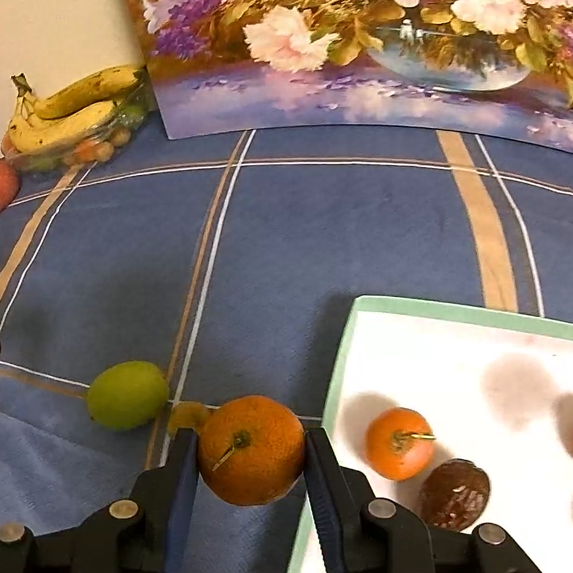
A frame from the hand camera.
Teleop here, how wide is the orange @ column 250, row 445 so I can set the jaws?
The breadth of the orange @ column 250, row 445 is about 3cm.
Guess how far the orange @ column 250, row 445 is from the lens.
The z-distance from the camera to the orange @ column 250, row 445 is 11cm.
From the camera, how far is the large green fruit @ column 128, row 392?
Looking through the camera, the large green fruit @ column 128, row 392 is about 20cm away.
